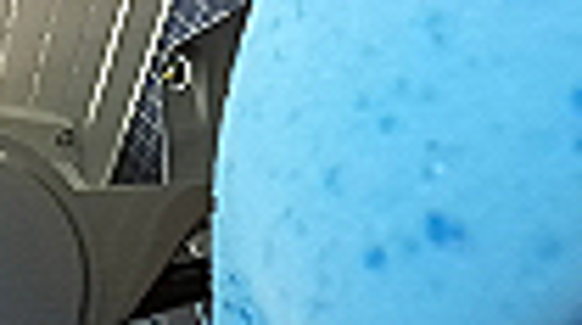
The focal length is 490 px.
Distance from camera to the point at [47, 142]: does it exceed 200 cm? No
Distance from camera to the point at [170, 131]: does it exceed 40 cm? Yes
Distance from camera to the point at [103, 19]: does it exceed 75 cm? Yes
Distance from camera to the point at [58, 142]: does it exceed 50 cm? Yes
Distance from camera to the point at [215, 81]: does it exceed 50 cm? Yes
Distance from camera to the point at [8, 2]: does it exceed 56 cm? Yes
